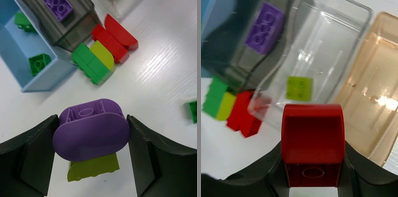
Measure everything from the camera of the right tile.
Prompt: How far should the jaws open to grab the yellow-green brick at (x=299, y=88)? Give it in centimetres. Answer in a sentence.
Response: The real-world width of the yellow-green brick at (x=299, y=88) is close to 3.4cm.

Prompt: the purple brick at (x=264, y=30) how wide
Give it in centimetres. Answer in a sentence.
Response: The real width of the purple brick at (x=264, y=30) is roughly 3.6cm.

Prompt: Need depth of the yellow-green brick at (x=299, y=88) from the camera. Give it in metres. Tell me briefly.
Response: The depth of the yellow-green brick at (x=299, y=88) is 0.256m.

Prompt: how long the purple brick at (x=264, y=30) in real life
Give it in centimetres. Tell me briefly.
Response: Physically, the purple brick at (x=264, y=30) is about 6.4cm in length.

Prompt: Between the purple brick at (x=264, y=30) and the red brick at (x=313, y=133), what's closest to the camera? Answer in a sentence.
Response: In the depth comparison of the purple brick at (x=264, y=30) and the red brick at (x=313, y=133), the closer one is the red brick.

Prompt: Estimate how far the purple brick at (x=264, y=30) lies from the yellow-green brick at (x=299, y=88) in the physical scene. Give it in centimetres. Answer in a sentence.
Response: The Euclidean distance from the yellow-green brick at (x=299, y=88) to the purple brick at (x=264, y=30) measures 9.4cm.

